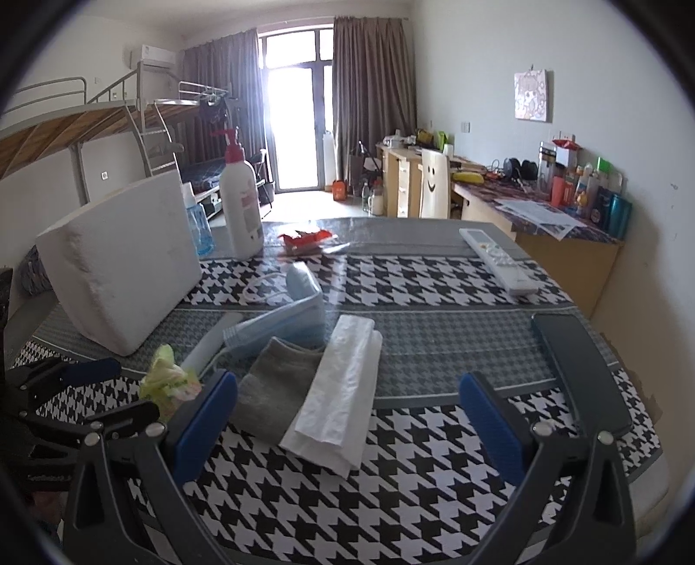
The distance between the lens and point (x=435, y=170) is 38.5 inches.
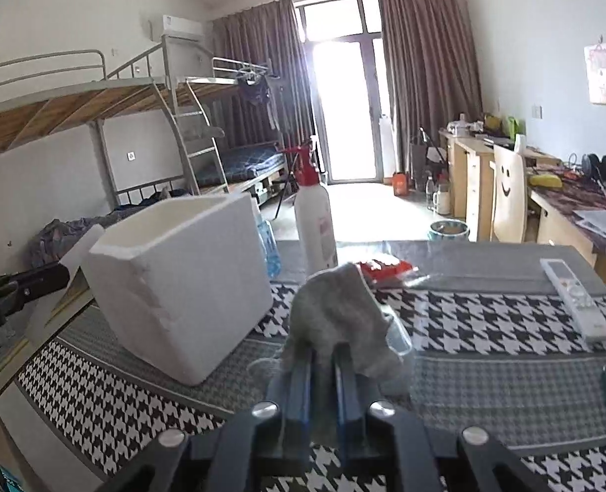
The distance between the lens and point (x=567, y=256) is 15.5 inches.
